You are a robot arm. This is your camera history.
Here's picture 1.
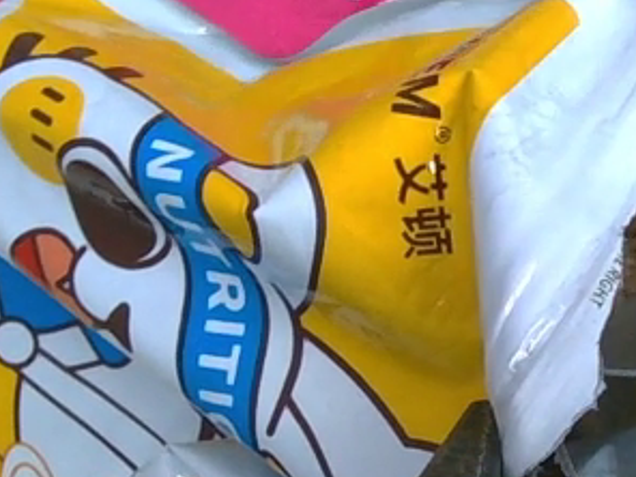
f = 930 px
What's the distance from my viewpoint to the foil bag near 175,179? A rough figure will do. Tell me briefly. Approximately 173 millimeters.
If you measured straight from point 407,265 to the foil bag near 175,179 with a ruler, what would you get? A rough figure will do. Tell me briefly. Straight line: 47 millimeters.
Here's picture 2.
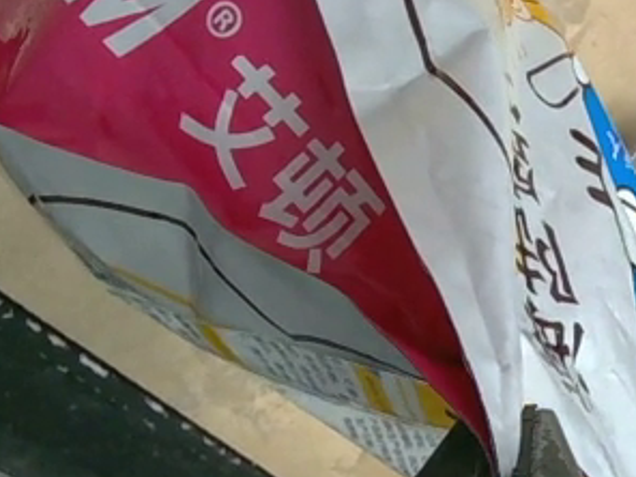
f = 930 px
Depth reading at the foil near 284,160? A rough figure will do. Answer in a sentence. I'd estimate 176 millimeters.
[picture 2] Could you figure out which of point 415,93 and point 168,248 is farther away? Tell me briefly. Looks like point 168,248.
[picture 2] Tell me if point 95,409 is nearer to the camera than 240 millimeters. no
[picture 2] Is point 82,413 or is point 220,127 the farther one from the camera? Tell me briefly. Point 82,413, I'd say.
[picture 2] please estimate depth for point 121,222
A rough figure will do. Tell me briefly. Roughly 202 millimeters.
